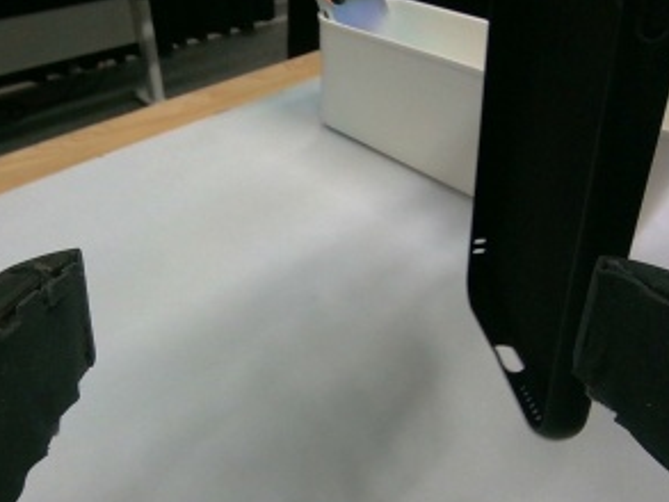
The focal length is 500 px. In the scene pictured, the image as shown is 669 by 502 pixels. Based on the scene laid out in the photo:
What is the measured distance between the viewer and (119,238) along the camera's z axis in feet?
1.038

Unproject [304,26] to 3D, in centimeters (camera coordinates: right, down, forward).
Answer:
(-9.1, -66.7, 146.4)

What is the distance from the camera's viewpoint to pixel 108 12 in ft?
5.056

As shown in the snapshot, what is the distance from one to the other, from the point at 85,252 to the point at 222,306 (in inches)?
4.08

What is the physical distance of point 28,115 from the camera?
1732 mm

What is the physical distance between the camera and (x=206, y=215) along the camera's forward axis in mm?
342

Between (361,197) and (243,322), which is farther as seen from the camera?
(361,197)

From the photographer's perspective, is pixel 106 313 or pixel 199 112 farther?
pixel 199 112

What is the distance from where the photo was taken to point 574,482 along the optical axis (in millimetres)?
221

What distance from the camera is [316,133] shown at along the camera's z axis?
0.443 m

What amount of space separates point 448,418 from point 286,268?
128 millimetres

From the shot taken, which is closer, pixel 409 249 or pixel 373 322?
pixel 373 322

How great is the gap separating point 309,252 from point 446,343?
102 millimetres

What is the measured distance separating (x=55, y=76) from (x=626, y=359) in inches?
91.15

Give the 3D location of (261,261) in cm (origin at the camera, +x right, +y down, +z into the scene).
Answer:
(-4.7, 0.7, 31.1)

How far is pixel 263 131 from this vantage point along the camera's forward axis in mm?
440

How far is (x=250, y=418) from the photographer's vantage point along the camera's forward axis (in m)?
0.228
